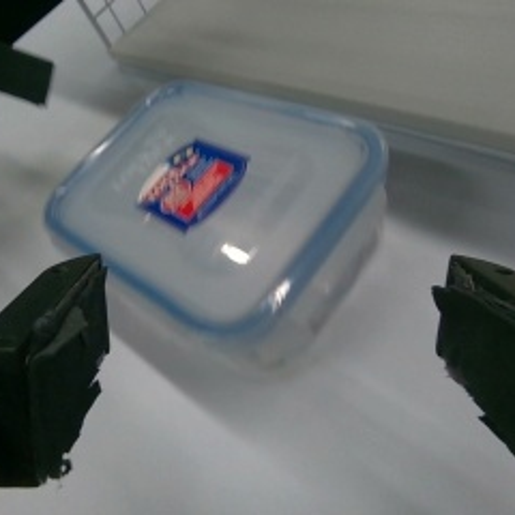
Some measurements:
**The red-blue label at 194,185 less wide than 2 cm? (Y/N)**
N

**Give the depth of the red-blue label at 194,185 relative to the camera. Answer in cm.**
16.8 cm

